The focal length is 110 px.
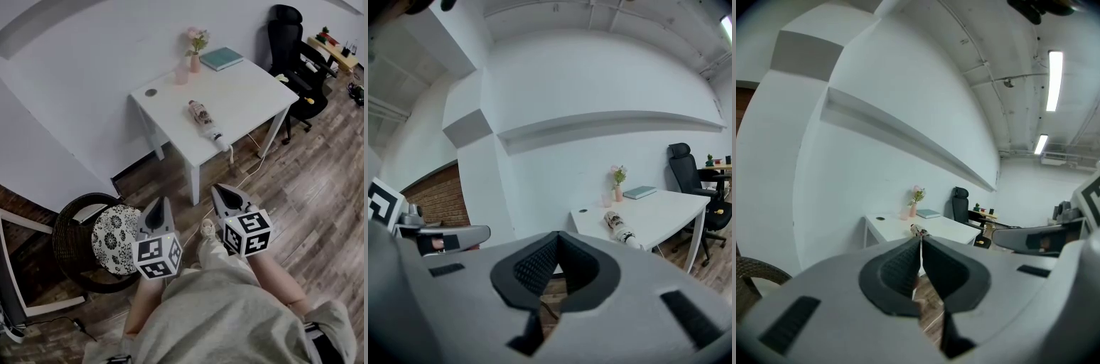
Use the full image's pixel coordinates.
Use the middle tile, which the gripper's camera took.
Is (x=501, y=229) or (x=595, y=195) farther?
(x=595, y=195)

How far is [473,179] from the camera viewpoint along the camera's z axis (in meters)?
0.768

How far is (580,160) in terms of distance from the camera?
0.879 meters

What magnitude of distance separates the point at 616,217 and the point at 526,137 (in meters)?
0.899

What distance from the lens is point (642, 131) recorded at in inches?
31.95

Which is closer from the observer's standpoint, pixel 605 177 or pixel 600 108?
pixel 600 108

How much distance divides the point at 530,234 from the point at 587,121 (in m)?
1.151

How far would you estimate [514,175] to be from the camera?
933 millimetres

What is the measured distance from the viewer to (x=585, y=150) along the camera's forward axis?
0.873 m

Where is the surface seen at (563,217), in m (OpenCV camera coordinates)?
(0.113, 0.315, 0.910)

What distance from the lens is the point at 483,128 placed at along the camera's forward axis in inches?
27.73

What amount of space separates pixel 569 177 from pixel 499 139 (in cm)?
66.9

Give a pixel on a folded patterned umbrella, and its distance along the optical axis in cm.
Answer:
(618, 225), 37.3 cm

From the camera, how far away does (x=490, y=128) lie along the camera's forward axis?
2.340ft

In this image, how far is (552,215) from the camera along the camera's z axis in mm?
917

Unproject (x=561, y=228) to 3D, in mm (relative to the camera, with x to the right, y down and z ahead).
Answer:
(101, 417, 914)

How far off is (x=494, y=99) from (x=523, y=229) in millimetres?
1182
